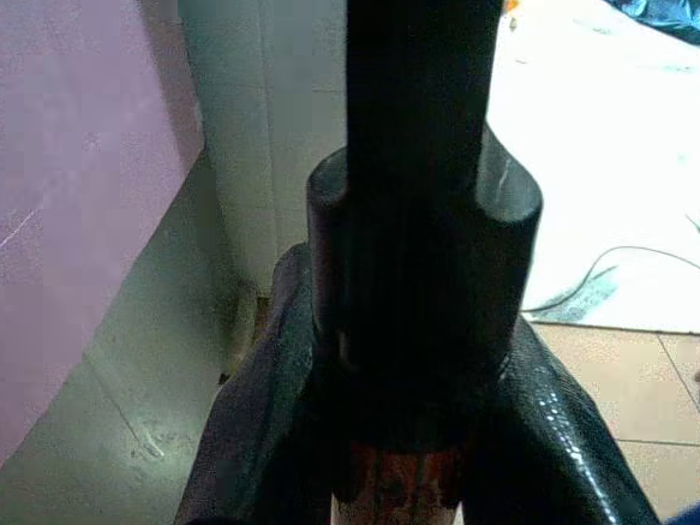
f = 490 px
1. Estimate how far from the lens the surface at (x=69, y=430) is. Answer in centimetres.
43.4 cm
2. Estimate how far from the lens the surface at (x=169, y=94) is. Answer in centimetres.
59.0 cm
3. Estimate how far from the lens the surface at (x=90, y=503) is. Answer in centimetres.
47.6 cm
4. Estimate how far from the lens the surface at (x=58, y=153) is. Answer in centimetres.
38.4 cm
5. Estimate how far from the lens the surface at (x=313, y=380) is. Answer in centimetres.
6.4 cm
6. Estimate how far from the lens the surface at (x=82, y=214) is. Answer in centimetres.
41.8 cm
